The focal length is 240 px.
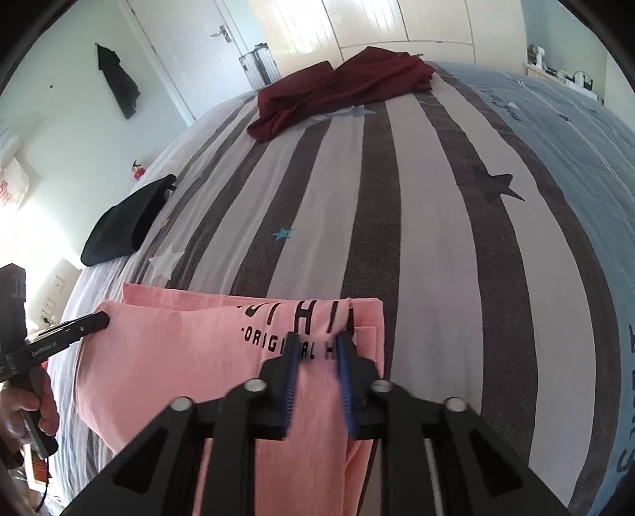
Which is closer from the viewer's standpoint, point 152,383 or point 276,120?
point 152,383

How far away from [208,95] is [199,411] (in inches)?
100.83

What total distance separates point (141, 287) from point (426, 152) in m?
0.361

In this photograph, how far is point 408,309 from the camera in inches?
6.10

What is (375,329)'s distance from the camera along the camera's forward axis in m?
0.134

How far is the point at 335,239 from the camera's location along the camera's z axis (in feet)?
0.679

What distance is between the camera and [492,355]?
0.118 meters

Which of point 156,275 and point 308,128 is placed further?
point 308,128

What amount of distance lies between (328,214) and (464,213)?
126mm

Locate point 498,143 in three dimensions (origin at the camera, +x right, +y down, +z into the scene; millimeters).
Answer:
(235, -171, 218)

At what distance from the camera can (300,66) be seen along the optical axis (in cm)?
105.1

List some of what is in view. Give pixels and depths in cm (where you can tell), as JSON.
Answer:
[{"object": "shirt", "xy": [178, 357], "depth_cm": 15.3}, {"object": "door", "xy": [190, 47]}]

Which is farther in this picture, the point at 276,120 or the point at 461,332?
the point at 276,120

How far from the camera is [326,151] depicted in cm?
29.8

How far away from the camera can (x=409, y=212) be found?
0.652 ft

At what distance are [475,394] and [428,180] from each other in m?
0.196

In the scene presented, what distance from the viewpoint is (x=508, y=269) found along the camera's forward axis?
142 mm

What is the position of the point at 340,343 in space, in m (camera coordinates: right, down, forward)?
(0.011, 0.032, 0.111)
